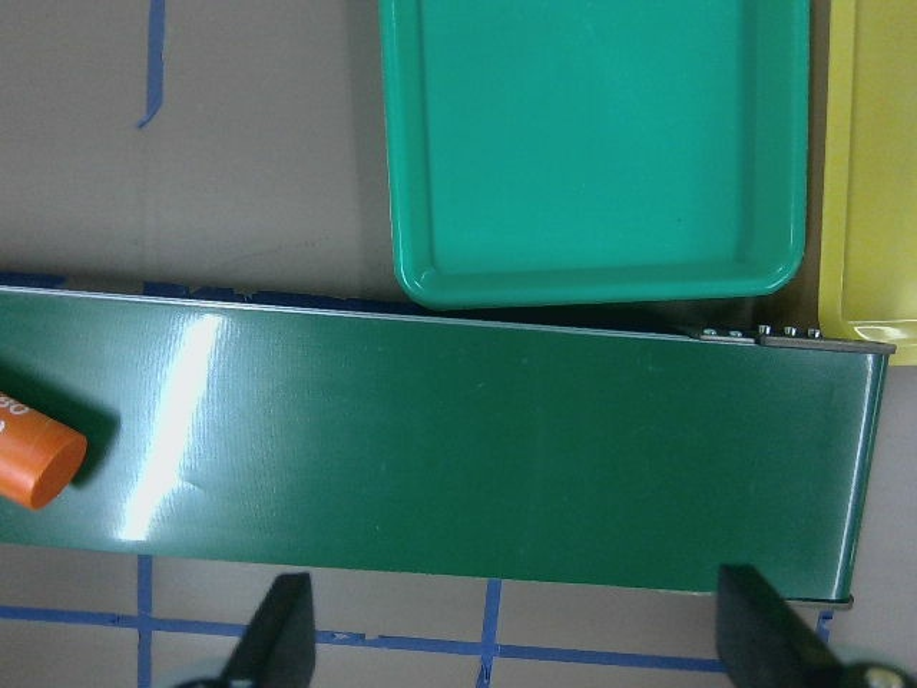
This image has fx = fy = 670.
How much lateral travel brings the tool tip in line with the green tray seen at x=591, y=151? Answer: Right by 6.9 centimeters
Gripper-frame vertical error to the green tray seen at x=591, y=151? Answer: Up by 15.0 centimeters
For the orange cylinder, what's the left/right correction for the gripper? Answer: Left by 23.8 centimeters
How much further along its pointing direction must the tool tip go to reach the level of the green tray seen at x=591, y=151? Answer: Approximately 27.9 centimeters
